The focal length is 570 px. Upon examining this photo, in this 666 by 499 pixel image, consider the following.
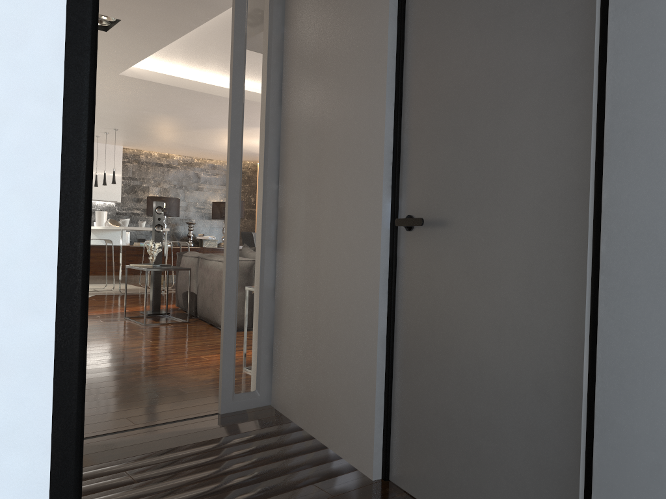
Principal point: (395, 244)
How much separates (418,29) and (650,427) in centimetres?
157

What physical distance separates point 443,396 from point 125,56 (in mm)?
4767

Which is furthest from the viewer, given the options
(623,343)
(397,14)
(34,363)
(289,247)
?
(289,247)

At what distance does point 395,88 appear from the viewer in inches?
84.6

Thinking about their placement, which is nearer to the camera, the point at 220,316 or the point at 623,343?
the point at 623,343

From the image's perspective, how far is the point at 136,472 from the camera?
2.14 m

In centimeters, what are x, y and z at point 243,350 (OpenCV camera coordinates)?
(-79, 55, 296)

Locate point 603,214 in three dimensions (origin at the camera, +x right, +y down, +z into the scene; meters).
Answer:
(0.40, -0.06, 1.09)

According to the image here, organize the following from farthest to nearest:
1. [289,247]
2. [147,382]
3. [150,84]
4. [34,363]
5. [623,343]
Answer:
[150,84], [147,382], [289,247], [623,343], [34,363]

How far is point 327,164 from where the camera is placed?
2.55 m

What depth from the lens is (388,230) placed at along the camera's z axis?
2.15m

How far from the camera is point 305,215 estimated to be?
2738mm

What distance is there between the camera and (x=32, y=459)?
42 centimetres

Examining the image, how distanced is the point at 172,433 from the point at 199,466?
1.46 ft

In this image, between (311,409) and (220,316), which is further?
(220,316)

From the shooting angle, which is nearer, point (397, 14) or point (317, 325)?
point (397, 14)

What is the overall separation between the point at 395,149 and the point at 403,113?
135 millimetres

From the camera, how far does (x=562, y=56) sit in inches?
58.9

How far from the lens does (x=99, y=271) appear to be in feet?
32.6

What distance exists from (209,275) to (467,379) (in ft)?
14.5

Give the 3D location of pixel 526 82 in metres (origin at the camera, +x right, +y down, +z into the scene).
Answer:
(0.37, -0.45, 1.60)

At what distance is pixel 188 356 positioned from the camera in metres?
4.23

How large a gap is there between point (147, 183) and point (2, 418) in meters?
11.7
